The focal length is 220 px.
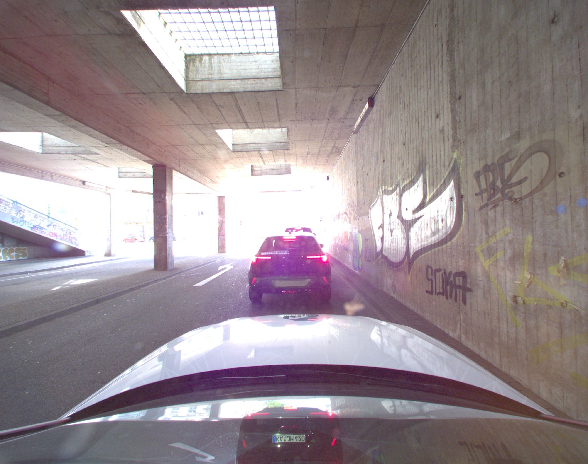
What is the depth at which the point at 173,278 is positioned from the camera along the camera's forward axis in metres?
7.55

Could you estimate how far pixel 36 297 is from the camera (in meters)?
4.95

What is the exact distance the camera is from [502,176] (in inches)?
86.1

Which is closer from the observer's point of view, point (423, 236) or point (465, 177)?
point (465, 177)

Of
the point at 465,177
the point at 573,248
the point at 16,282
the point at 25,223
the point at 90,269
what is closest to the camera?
the point at 573,248

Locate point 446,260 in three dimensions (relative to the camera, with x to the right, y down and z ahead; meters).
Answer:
(2.04, 0.41, 3.02)

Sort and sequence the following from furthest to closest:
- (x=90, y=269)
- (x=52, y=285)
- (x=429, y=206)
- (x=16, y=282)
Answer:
(x=90, y=269), (x=16, y=282), (x=52, y=285), (x=429, y=206)

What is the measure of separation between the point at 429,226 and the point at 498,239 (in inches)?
44.4

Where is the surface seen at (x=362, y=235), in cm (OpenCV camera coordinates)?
(199, 14, 677)

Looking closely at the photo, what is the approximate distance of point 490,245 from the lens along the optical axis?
7.68 ft

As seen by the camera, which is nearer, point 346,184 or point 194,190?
point 346,184

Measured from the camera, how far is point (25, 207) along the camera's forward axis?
538 inches

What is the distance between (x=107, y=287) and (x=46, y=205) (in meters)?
15.3

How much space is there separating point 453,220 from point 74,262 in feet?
58.2

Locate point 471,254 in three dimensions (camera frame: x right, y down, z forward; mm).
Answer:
(2041, 275, 2588)

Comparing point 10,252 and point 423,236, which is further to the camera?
point 10,252

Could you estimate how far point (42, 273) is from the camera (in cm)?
982

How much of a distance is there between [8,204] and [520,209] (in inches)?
773

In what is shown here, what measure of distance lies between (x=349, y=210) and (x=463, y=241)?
19.2 ft

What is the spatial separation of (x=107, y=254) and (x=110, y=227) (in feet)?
6.31

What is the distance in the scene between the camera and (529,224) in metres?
1.95

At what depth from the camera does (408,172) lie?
3994 millimetres

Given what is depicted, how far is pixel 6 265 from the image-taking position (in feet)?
37.1
